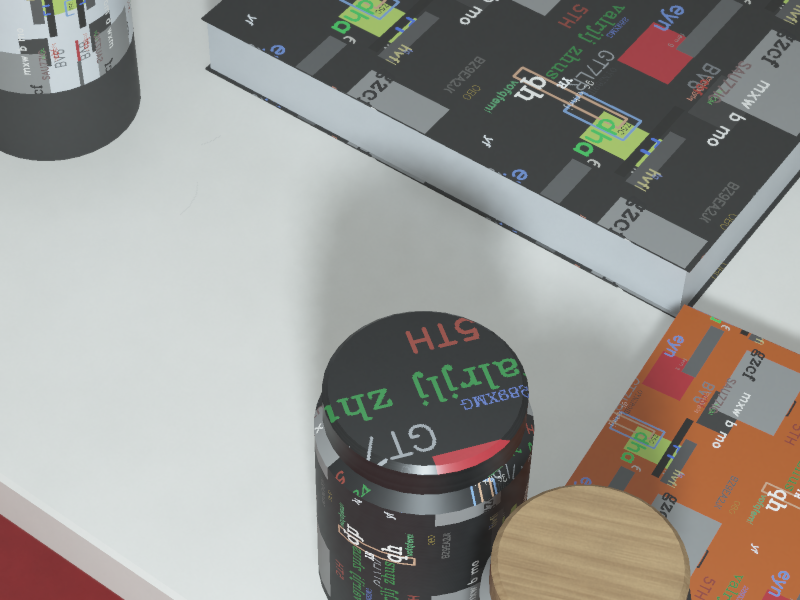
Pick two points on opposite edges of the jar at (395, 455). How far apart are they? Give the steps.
Actual size ≈ 7.1 cm
Edges: (315, 455), (531, 455)
Size in pixels = 531 - 315 = 216 px
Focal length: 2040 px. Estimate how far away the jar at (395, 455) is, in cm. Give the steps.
Distance = focal length × actual size / size in pixels = 2040 × 7.1 / 216 = 67.1 cm
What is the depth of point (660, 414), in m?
0.777
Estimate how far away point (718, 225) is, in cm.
81.9
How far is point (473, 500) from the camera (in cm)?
65.8
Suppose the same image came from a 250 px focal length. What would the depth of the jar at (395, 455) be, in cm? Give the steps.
Distance = focal length × actual size / size in pixels = 250 × 7.1 / 216 = 8.2 cm
